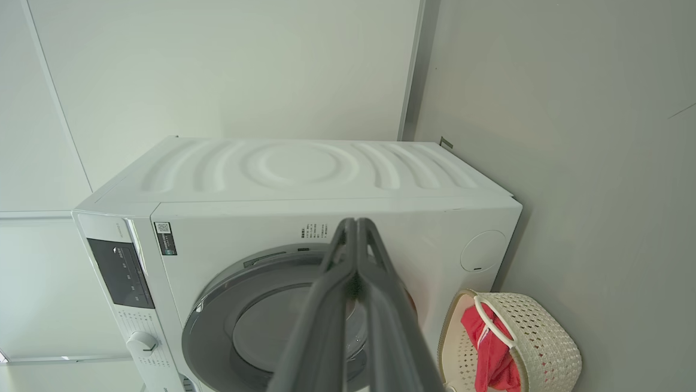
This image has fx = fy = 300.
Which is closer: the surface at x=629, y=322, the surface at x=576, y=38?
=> The surface at x=629, y=322.
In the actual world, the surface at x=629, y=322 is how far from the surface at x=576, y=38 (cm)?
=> 44.4 cm.
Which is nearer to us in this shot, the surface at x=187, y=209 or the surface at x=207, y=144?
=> The surface at x=187, y=209.
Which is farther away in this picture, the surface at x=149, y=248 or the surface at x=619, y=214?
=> The surface at x=149, y=248.
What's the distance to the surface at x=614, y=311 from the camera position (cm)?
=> 39.8 cm.
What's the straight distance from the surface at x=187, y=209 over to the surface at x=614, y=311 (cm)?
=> 67.5 cm.
